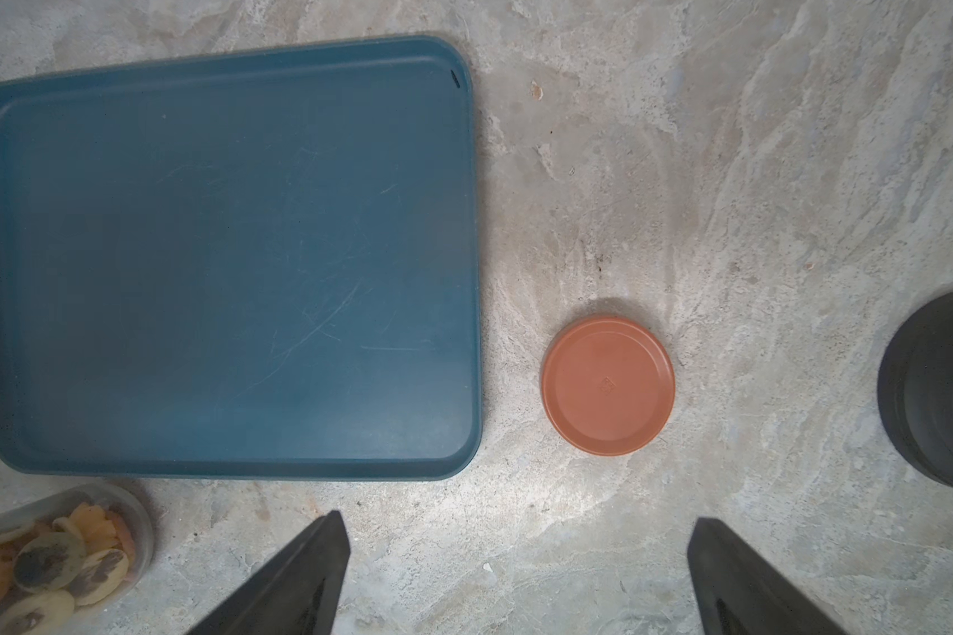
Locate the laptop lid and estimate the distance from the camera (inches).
I don't see the laptop lid anywhere in the frame.
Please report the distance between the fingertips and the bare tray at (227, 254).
11.2in.
